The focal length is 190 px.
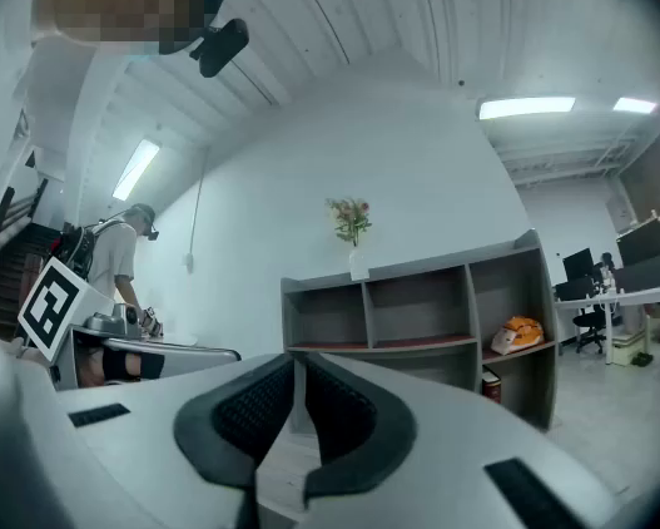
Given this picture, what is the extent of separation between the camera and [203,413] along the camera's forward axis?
3.8 cm

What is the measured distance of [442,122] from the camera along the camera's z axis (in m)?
0.745

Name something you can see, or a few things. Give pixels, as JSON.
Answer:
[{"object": "person", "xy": [117, 263]}]

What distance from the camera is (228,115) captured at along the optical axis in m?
1.329

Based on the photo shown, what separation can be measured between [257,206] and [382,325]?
0.934 metres

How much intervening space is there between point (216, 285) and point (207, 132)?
1565 mm

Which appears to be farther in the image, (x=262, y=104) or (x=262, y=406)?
(x=262, y=104)

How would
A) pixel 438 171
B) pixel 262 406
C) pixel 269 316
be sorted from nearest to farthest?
pixel 262 406 → pixel 438 171 → pixel 269 316

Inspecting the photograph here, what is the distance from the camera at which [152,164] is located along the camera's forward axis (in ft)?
4.715

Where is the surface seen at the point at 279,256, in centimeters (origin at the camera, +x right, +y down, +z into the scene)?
(-24.9, -4.1, 92.0)

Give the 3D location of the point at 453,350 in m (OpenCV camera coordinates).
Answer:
(0.428, 0.289, 0.570)

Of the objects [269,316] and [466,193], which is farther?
[269,316]

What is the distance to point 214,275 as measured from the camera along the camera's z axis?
1.078 m

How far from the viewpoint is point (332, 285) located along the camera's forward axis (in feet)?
2.125

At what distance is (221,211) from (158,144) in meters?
0.881

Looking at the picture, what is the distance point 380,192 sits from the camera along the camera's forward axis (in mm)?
796

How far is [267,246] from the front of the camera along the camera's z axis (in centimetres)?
96.3

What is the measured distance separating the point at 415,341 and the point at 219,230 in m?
1.278
